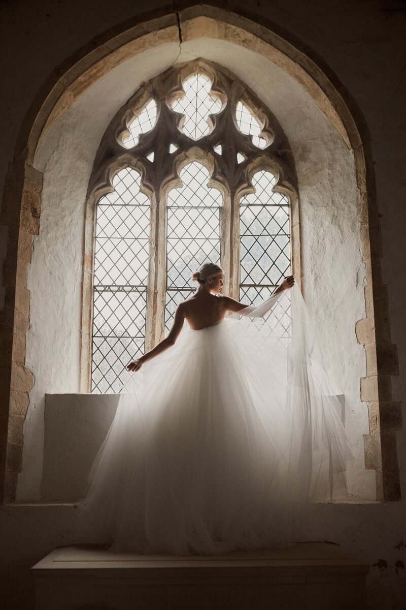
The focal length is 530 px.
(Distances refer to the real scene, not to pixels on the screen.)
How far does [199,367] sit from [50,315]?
4.98 ft

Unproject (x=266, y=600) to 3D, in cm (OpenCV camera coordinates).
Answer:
(36, 165, 297)

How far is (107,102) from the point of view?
5145 millimetres

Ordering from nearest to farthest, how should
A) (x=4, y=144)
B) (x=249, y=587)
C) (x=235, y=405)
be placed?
(x=249, y=587) < (x=235, y=405) < (x=4, y=144)

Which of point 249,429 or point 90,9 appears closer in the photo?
point 249,429

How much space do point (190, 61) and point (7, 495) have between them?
14.1 feet

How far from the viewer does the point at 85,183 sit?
5.18 m

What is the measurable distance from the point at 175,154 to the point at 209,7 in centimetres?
133

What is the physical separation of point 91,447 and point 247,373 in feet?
4.63

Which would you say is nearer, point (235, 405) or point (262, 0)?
point (235, 405)

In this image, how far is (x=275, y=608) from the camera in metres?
2.97

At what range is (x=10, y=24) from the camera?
176 inches

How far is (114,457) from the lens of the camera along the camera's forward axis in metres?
3.54

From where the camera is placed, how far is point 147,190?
17.3 ft

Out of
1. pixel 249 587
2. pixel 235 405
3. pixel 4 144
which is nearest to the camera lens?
pixel 249 587

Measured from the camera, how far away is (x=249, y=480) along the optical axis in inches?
131

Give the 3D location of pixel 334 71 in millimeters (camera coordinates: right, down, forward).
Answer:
(1095, -1941, 4434)

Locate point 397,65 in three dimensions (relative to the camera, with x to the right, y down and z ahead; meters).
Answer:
(1.63, -2.00, 4.45)

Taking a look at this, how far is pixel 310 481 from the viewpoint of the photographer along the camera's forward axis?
3.36m

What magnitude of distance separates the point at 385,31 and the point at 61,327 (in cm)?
376

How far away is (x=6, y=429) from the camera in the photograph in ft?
12.4

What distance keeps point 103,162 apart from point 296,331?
2.74 metres

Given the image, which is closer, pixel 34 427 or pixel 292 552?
pixel 292 552
